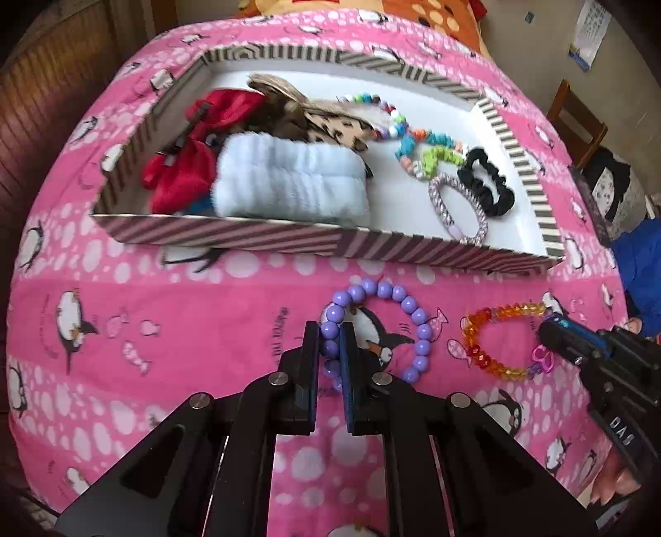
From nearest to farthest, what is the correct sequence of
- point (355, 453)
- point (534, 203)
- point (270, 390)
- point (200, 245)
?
1. point (270, 390)
2. point (355, 453)
3. point (200, 245)
4. point (534, 203)

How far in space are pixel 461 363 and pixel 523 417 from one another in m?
0.082

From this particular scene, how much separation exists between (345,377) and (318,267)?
0.067m

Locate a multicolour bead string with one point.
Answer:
(413,136)

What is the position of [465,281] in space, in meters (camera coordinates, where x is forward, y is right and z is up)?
(0.152, 0.092, -0.008)

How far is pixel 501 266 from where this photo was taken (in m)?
0.146

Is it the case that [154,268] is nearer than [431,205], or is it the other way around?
[154,268]

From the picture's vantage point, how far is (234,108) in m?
0.136

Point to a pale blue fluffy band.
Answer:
(288, 177)

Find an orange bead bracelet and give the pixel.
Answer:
[488, 335]

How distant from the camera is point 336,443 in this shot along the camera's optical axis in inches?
4.27

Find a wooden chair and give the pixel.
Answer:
[574, 120]

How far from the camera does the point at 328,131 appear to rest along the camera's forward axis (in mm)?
144

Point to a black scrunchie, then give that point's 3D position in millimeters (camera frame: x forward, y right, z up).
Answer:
(491,181), at (194, 155, 84)

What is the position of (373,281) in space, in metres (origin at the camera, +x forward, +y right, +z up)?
(0.142, 0.026, -0.006)

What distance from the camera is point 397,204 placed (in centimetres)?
16.3

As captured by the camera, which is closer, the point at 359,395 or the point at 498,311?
the point at 359,395

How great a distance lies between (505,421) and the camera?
120 millimetres

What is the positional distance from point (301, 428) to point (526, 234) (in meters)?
0.228

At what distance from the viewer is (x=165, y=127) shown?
152 millimetres

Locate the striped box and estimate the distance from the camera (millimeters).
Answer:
(288, 242), 124 millimeters

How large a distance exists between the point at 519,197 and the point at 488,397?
177mm

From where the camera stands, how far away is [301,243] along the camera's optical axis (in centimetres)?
12.5
